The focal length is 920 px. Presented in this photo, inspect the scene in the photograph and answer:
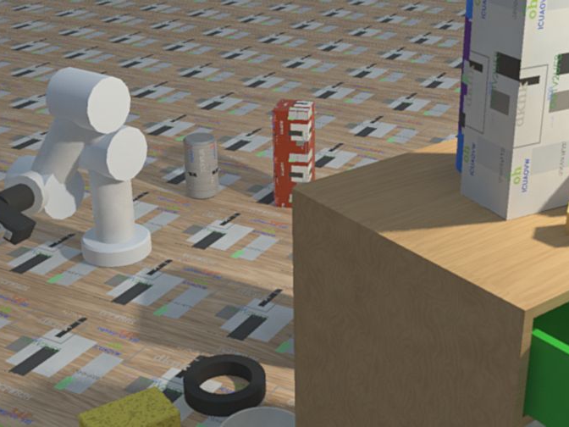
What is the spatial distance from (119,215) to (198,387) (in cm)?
45.4

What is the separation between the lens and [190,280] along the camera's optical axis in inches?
60.77

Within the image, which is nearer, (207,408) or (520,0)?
(520,0)

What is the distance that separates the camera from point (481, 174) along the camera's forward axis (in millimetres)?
807

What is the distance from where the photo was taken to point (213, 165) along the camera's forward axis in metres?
1.83

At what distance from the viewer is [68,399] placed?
124.4 centimetres

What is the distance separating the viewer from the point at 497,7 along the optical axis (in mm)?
743

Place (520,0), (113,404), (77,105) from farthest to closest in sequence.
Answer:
1. (77,105)
2. (113,404)
3. (520,0)

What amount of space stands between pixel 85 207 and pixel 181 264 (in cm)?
32.9

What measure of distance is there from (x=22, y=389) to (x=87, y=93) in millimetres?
464

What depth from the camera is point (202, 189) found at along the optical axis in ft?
6.03

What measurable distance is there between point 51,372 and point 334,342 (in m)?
0.58

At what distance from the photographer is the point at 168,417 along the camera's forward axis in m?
1.15

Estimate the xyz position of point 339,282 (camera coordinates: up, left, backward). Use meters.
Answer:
(-0.063, -0.050, -0.836)

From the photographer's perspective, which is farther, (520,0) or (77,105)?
(77,105)

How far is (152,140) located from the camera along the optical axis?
2.17 meters

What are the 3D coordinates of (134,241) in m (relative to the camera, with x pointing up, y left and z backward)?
(-0.048, 0.262, -1.603)
